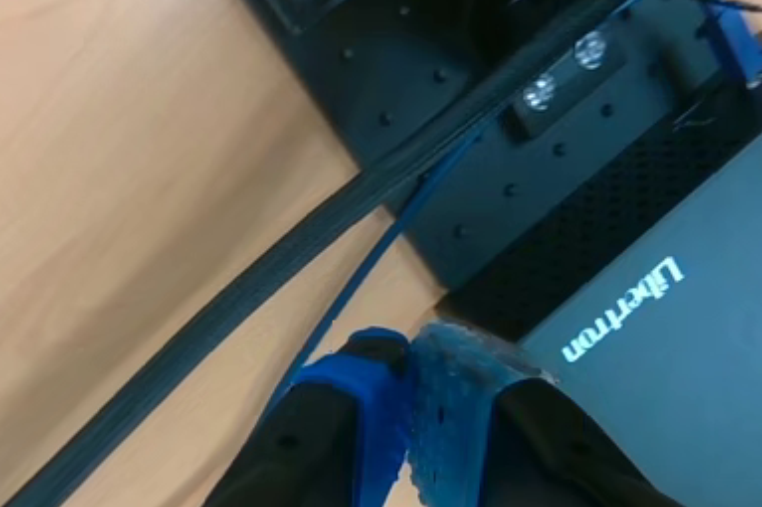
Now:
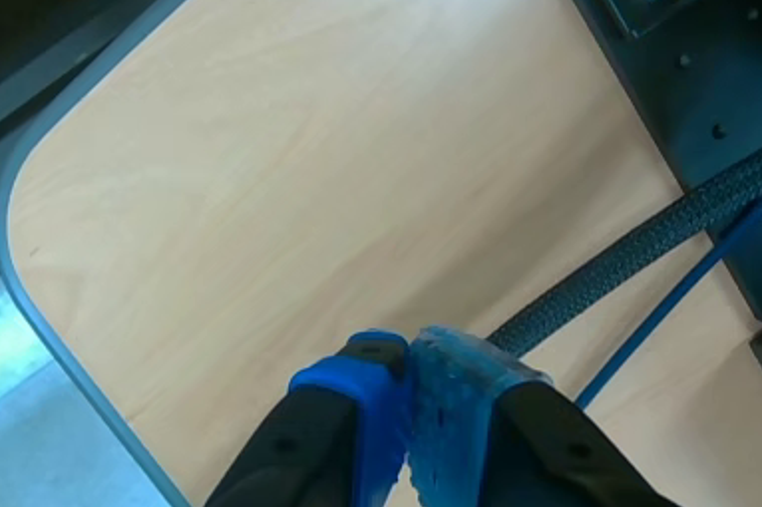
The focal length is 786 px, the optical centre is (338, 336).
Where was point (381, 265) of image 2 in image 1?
[77, 263]
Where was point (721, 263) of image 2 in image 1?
[401, 236]
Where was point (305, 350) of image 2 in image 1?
[9, 356]
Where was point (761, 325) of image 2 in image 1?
[442, 291]
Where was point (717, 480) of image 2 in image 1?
hidden
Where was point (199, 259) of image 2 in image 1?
out of view
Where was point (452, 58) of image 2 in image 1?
[126, 55]
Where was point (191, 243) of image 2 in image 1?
out of view
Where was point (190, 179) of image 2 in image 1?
out of view
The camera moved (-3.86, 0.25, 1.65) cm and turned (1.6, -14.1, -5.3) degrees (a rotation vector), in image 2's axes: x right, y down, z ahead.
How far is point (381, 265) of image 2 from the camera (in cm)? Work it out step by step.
Same point in image 1: (77, 263)
Lens distortion: small
Corrected for the turn = (77, 263) rotated by (-1.6, 14.1, 5.3) degrees = (286, 274)
Disparity in x = 286 - 381 = -95 px
Pixels from centre = 286 - 338 = -52 px
Depth = (focal length × move right - pixels from centre × move ahead) / disparity = (786 × (-3.86) - (-52) × 1.65) / (-95) = (-3033.96 - (-85.8)) / (-95) = -2948.16 / (-95) = 31.0 cm
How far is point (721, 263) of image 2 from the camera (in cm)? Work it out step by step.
Same point in image 1: (401, 236)
Lens distortion: small
Corrected for the turn = (401, 236) rotated by (-1.6, 14.1, 5.3) degrees = (612, 269)
Disparity in x = 612 - 721 = -109 px
Pixels from centre = 612 - 338 = 274 px
Depth = (focal length × move right - pixels from centre × move ahead) / disparity = (786 × (-3.86) - 274 × 1.65) / (-109) = (-3033.96 - 452.1) / (-109) = -3486.06 / (-109) = 32.0 cm
